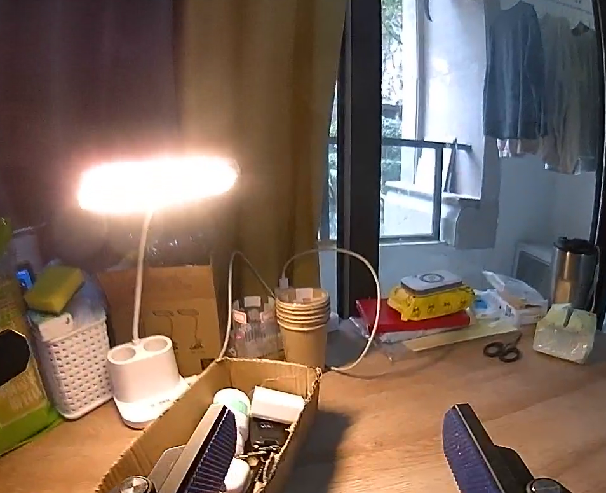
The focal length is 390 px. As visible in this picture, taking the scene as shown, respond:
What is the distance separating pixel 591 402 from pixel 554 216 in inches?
92.83

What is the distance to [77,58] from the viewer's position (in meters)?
0.495

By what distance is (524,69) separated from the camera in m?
1.349

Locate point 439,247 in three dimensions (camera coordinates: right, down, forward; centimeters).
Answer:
(86.9, -1.0, 240.1)

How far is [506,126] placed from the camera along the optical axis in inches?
62.13

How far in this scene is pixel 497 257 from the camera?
7.849ft

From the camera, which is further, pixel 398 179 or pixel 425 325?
pixel 398 179

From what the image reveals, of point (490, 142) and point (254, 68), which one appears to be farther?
point (490, 142)

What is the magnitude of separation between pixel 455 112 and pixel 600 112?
1.537 m

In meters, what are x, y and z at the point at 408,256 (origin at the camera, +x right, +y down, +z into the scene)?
(0.664, 0.057, 2.429)

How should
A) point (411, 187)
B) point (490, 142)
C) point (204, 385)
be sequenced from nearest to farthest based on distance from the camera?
point (204, 385)
point (490, 142)
point (411, 187)

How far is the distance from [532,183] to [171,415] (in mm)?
2612

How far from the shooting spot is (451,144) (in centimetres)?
243.4

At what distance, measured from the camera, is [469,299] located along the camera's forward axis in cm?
61.5

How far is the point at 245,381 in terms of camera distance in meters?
0.454

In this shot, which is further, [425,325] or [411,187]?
[411,187]

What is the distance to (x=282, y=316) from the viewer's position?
506 mm

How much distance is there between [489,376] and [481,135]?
211.7cm

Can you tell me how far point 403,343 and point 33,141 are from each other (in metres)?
0.689

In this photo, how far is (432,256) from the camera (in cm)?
240.5

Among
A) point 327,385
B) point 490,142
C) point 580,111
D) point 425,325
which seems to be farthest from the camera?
point 490,142

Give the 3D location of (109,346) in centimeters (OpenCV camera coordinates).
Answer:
(-28.3, 13.3, 50.5)

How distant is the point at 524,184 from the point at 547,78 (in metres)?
1.113
